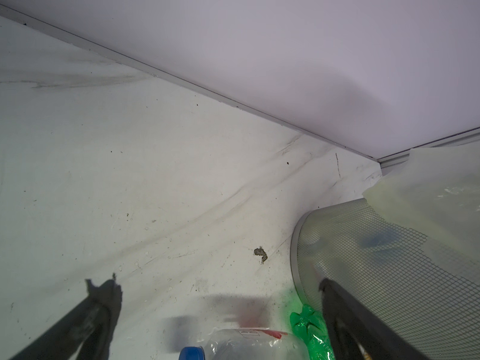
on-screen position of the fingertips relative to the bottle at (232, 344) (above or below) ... above
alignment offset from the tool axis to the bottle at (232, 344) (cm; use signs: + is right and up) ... (1.3, -22.7)
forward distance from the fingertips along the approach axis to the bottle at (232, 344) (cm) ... 8.7
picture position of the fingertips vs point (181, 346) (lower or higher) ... higher
